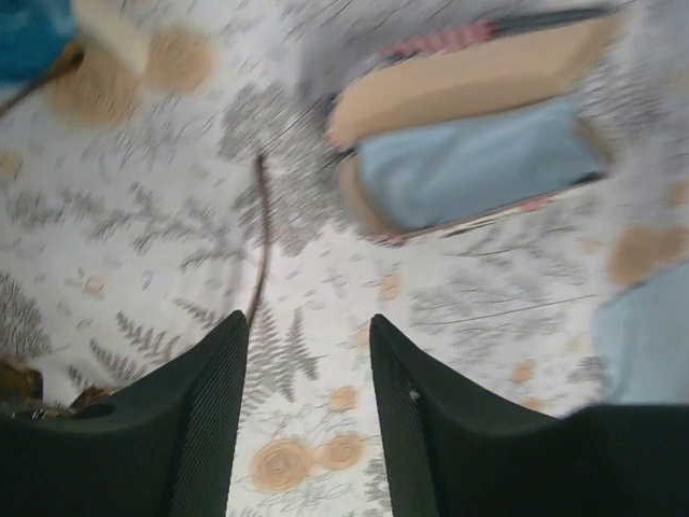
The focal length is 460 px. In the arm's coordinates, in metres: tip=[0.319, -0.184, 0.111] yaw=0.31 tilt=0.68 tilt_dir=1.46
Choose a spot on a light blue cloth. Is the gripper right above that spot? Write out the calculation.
Light blue cloth: at (446, 171)
Going straight down, the gripper lands at: (248, 248)
Offset right in the picture ≈ 0.104 m
Offset up in the picture ≈ 0.040 m
Picture right, in the arm's axes = (cos(yaw), sin(yaw)) = (cos(0.31), sin(0.31)) = (0.952, 0.305)
Picture up, in the arm's axes = (-sin(yaw), cos(yaw)) = (-0.305, 0.952)
Move = offset right · picture right + offset up · picture up = 0.104 · (0.952, 0.305) + 0.040 · (-0.305, 0.952) = (0.087, 0.070) m
Goal = tip + move = (0.319, -0.184) + (0.087, 0.070) = (0.406, -0.114) m
Length of the move = √(0.087² + 0.070²) = 0.112 m
Lined up (within 0.02 m)? 0.112 ≥ 0.02, so no
